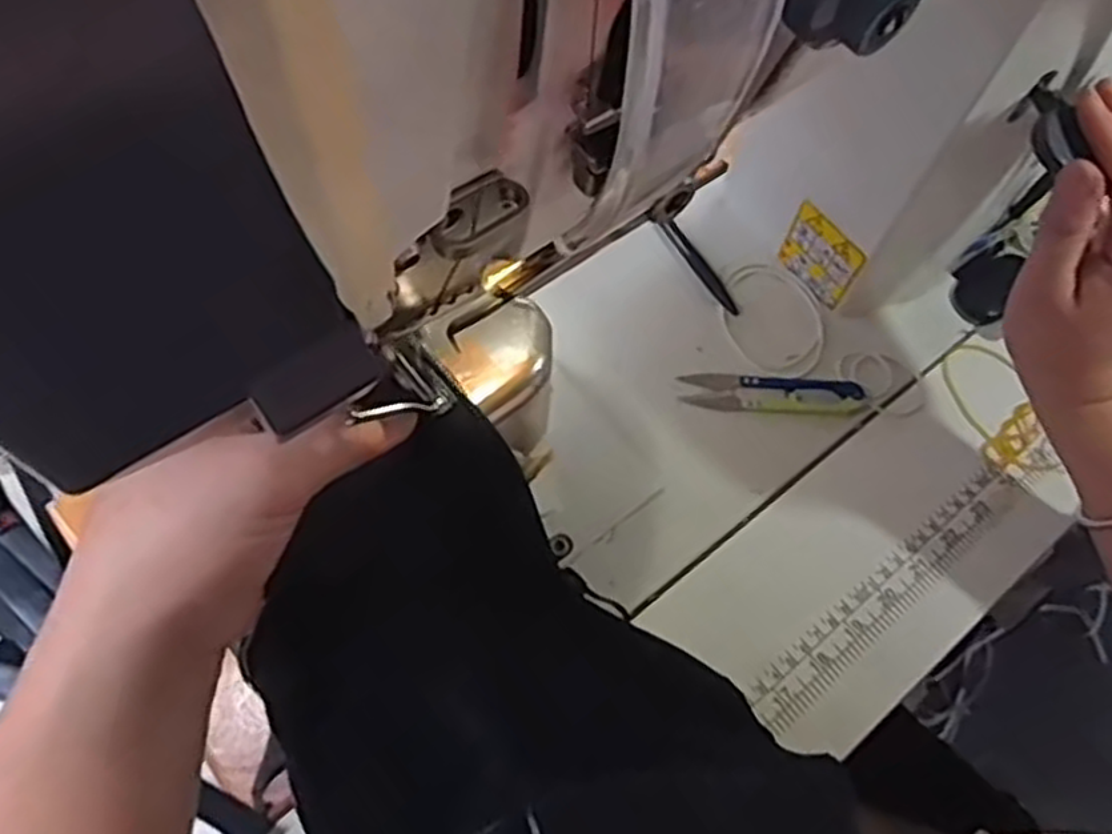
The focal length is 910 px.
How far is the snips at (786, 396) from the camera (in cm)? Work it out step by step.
Edge pixels: (681, 395), (869, 402)
Real size ~ 10.7 cm
Size in the image = sqrt((869 - 681)**2 + (402 - 395)**2) = 188 px
Distance from the camera = focal length * real size / size in the image = 910 * 10.7 / 188 = 51.8 cm
